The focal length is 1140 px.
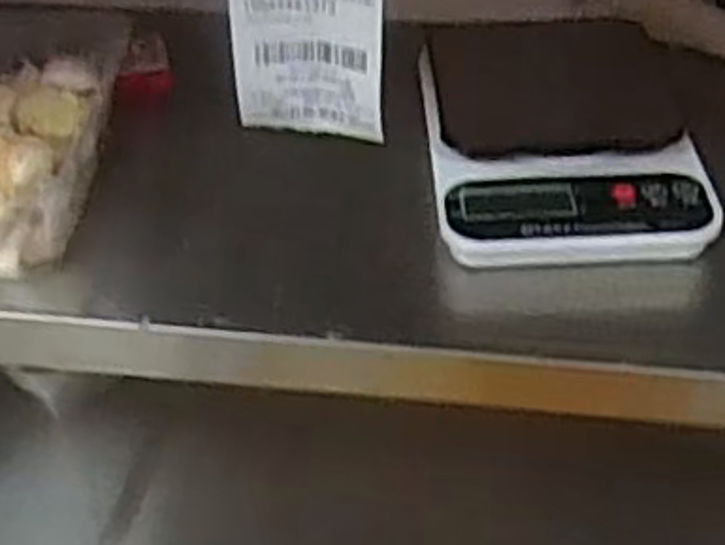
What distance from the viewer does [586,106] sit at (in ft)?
2.324

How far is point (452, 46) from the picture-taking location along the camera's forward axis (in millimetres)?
695

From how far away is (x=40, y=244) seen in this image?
0.583 metres

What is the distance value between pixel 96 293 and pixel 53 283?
2.4cm

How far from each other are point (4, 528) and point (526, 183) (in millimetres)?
749

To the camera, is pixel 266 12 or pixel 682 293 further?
pixel 682 293

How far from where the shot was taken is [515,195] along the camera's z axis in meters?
0.589

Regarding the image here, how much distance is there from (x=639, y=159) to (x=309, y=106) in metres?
0.237

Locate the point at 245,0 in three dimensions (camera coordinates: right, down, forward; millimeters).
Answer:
(-42, -98, 410)

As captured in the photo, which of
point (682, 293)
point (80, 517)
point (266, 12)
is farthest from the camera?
point (80, 517)

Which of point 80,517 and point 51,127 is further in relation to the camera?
point 80,517

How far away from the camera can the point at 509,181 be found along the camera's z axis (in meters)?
0.599

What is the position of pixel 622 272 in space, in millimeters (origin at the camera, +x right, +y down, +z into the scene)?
(133, 0, 586)

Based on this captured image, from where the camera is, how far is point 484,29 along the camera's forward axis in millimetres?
696

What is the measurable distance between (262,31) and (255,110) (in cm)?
3.6

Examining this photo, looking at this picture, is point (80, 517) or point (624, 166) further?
point (80, 517)

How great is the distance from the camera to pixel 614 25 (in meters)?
0.694

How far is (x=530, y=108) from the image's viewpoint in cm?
71.0

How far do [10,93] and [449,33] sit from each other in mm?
263

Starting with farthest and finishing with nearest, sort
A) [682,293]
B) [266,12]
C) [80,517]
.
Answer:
[80,517] → [682,293] → [266,12]

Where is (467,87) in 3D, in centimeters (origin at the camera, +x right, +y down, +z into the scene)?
(6.5, -11.4, 70.3)

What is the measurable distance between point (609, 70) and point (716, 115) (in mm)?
73

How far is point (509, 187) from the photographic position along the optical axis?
0.595 meters
